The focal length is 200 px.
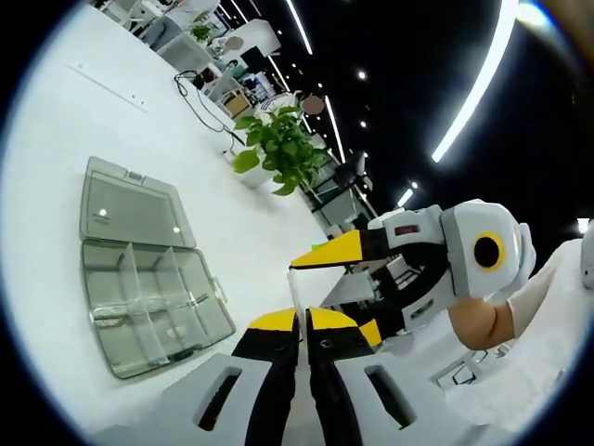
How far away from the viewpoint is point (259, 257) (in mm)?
474

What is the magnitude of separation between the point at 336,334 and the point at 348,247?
6.1cm

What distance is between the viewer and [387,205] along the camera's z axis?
528.9 cm

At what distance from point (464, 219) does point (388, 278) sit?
3458 mm

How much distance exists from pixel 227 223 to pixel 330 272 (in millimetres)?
791

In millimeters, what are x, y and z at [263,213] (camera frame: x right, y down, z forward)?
(-133, -33, 687)

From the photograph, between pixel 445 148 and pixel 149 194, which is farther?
pixel 445 148

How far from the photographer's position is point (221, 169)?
56.1 centimetres

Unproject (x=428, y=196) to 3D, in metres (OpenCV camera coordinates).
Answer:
(2.827, -0.574, 3.656)

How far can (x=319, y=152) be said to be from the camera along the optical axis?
2.197 feet

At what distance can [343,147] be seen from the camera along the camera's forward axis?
5.395 meters

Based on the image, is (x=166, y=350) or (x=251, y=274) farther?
(x=251, y=274)

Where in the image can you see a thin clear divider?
(295, 293)

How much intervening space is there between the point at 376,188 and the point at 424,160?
2.156 meters

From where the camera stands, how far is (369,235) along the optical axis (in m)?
0.128

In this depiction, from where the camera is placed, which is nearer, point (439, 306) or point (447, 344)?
point (439, 306)

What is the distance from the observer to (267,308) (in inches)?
14.68

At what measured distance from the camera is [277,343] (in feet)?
0.230
